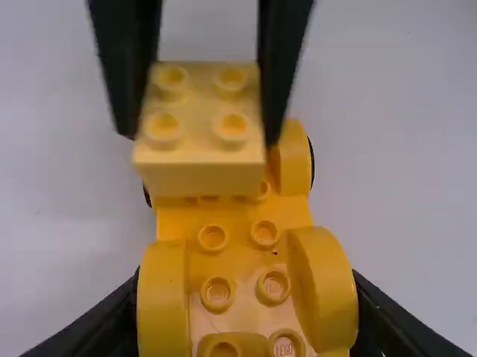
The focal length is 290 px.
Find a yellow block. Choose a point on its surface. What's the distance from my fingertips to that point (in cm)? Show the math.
Where the fingertips would meet: pixel (246, 286), depth: about 9.5 cm
Yellow block: pixel (199, 146), depth: about 7.4 cm
Ahead = object depth - fingertip depth = 7.4 - 9.5 = -2.1 cm
Right of the fingertips: about -1.2 cm
Down from the fingertips: about -4.3 cm
Distance = sqrt(ahead^2 + right^2 + down^2) = sqrt((-2.1)^2 + (-1.2)^2 + (-4.3)^2) = 4.9 cm
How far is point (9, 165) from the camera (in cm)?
12.0
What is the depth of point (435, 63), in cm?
18.5
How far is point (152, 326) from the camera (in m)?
0.065
